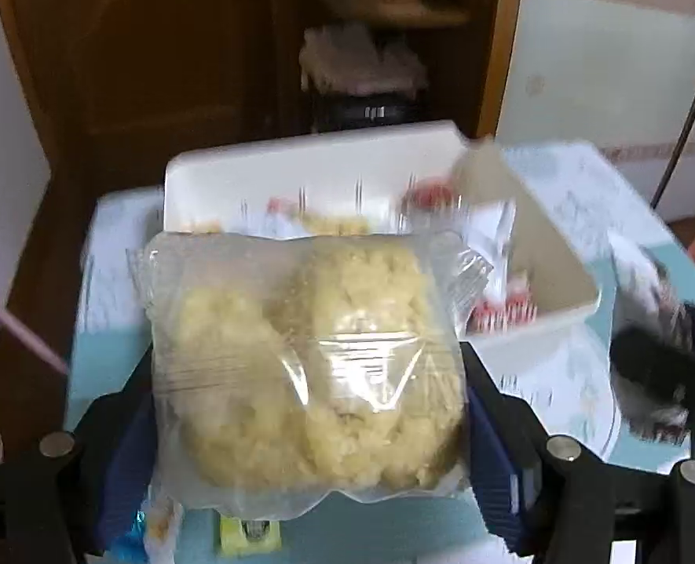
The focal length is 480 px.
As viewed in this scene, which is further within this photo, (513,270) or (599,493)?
(513,270)

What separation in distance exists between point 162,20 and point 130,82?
24.2cm

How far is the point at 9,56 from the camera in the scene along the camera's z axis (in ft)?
3.647

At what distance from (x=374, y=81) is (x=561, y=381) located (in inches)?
37.71

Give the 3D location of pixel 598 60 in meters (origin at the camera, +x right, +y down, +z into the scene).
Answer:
(0.608, -0.497, 0.941)

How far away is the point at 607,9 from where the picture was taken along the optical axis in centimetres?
83.6

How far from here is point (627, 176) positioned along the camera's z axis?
1276mm

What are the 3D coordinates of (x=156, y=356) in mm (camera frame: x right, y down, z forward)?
(-39, 16, 93)

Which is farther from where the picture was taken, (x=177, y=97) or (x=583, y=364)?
(x=177, y=97)

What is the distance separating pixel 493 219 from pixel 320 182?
0.602 feet

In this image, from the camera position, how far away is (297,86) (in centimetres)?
146.7

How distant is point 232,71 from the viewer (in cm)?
141.9

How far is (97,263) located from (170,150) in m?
1.268

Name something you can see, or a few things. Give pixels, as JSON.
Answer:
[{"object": "clear cracker bag", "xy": [308, 364]}]

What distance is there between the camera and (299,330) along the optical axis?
3.83 inches

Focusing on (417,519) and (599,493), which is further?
(417,519)

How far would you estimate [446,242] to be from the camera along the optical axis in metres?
0.117

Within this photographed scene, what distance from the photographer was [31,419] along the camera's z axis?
957mm
